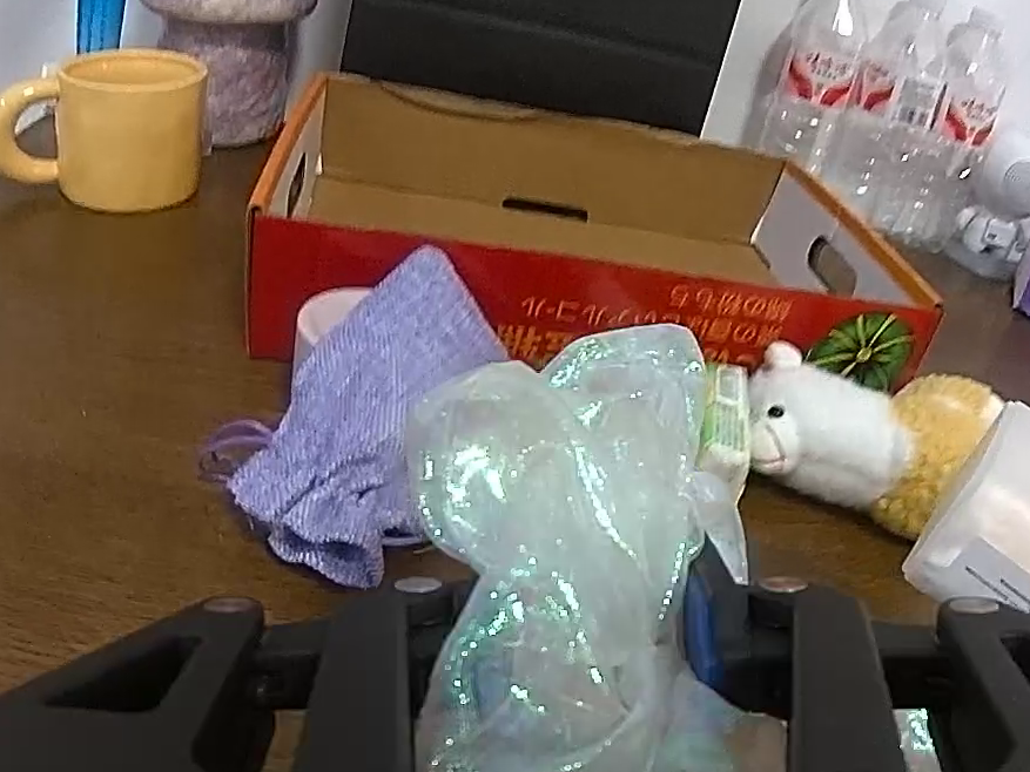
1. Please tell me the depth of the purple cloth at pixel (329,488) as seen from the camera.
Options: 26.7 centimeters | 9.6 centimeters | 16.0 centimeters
26.7 centimeters
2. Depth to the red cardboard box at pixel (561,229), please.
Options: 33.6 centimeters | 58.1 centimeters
58.1 centimeters
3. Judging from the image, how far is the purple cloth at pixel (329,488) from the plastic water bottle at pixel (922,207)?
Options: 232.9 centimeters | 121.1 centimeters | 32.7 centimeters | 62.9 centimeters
62.9 centimeters
